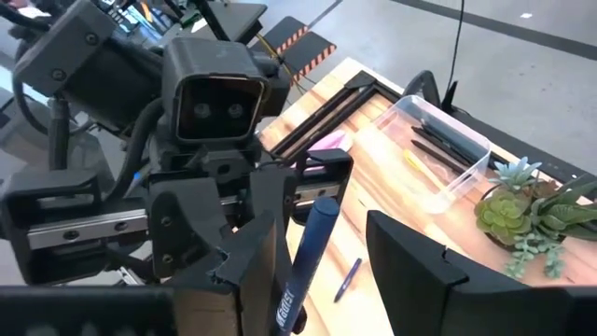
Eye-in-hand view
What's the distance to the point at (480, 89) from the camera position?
61.2 inches
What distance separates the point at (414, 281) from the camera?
2.9 inches
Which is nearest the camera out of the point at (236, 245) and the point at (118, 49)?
the point at (236, 245)
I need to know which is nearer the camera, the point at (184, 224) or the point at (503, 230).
the point at (184, 224)
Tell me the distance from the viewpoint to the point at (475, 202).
19.6 inches
